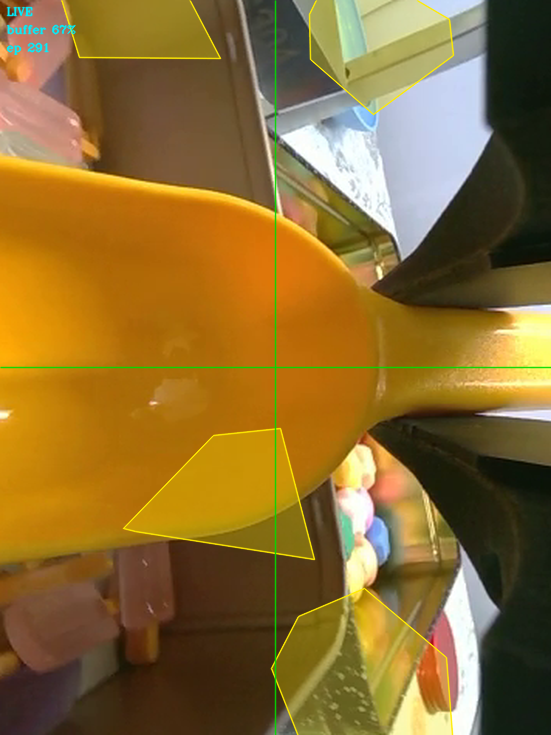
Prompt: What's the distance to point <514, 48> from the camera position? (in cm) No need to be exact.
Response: 3 centimetres

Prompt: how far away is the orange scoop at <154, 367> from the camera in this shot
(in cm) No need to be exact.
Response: 11 centimetres

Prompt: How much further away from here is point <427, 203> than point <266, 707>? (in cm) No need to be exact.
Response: 52 centimetres

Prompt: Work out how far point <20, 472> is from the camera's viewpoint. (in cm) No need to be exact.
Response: 10 centimetres

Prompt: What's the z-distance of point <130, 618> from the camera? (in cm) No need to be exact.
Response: 14 centimetres

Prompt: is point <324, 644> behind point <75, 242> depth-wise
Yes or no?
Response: yes

